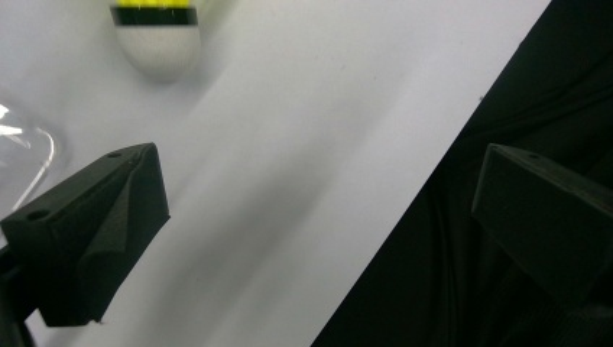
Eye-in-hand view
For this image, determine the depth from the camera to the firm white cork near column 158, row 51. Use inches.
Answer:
approx. 4.0 in
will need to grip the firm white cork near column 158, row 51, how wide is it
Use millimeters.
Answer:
approx. 23 mm
